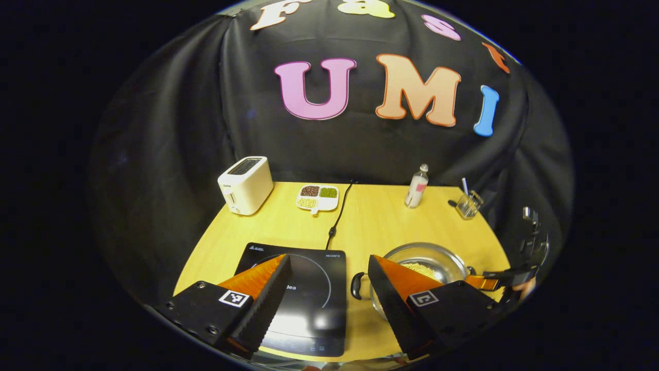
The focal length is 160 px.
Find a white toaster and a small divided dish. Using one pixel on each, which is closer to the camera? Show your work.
White toaster: pixel (245, 179), depth ~ 49.0 cm
Small divided dish: pixel (316, 196), depth ~ 63.9 cm
Comparison: 49.0 < 63.9
Closer to the camera: white toaster
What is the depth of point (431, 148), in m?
0.56
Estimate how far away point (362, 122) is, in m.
0.56
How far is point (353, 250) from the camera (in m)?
0.43
